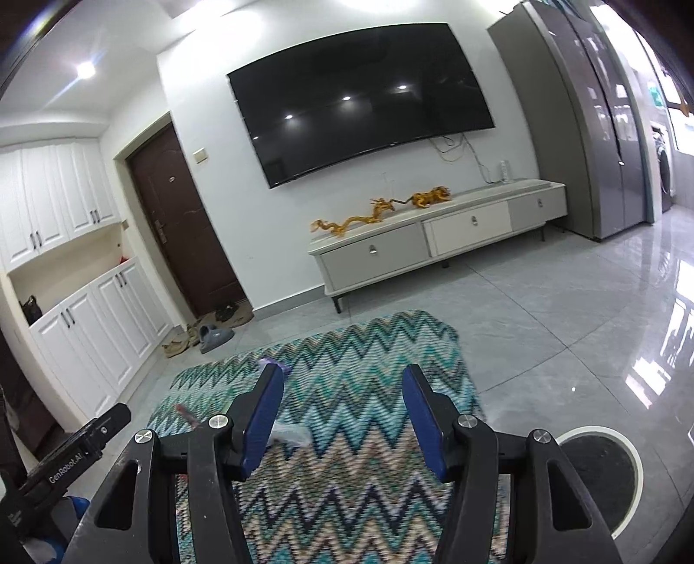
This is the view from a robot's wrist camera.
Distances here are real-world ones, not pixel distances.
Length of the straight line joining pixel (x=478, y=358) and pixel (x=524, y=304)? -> About 418 mm, straight-line.
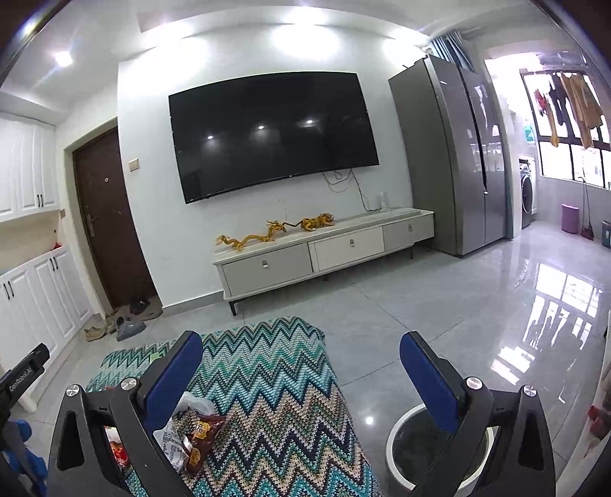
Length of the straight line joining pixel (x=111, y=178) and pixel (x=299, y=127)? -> About 2003 mm, straight-line.
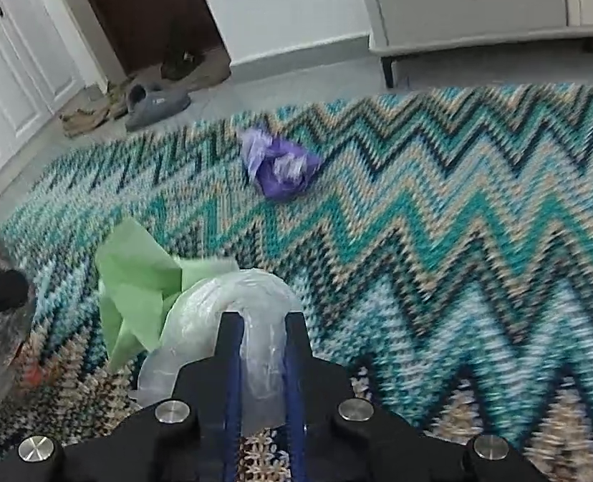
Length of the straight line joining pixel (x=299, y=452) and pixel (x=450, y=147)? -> About 223 mm, straight-line.
